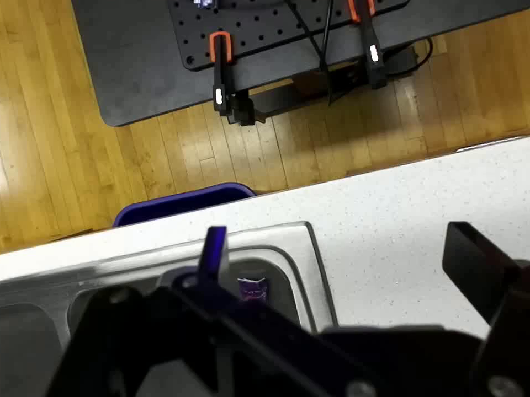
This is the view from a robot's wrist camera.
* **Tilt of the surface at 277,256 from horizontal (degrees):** 16
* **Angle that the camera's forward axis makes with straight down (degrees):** 12
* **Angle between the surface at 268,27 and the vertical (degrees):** 88
